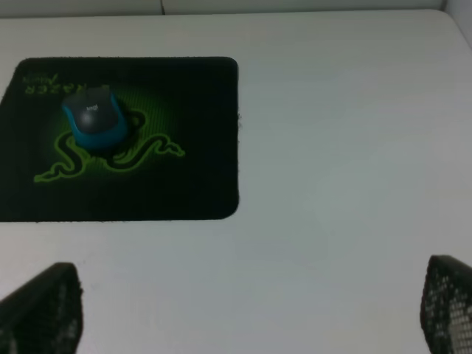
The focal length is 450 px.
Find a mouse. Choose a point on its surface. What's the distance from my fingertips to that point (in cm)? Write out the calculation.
Where the fingertips would meet: pixel (246, 289), depth ≈ 12.0 cm
Mouse: pixel (94, 119), depth ≈ 45.3 cm
Ahead = object depth - fingertip depth = 45.3 - 12.0 = 33.3 cm
Right of the fingertips ≈ -14.6 cm
Down from the fingertips ≈ -8.8 cm
Total distance = √(ahead² + right² + down²) = √(33.3² + (-14.6)² + (-8.8)²) = 37.4 cm
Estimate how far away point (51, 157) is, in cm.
47.5
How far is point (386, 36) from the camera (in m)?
0.601
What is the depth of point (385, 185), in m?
0.450
